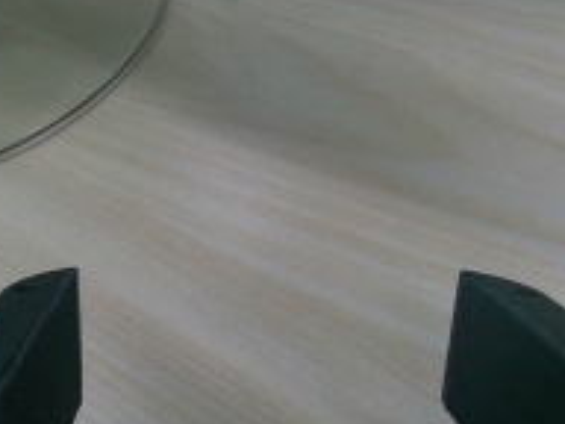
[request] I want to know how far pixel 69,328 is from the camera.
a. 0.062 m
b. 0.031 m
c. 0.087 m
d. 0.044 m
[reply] c
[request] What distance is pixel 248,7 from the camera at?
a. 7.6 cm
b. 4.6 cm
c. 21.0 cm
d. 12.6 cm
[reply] c
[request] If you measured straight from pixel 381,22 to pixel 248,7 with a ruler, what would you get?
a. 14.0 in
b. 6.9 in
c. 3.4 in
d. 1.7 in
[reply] d
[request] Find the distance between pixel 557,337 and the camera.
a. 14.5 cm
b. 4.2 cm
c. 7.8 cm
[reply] c
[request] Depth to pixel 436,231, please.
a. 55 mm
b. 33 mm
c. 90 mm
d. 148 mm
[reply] d
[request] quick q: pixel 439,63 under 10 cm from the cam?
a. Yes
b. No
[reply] b
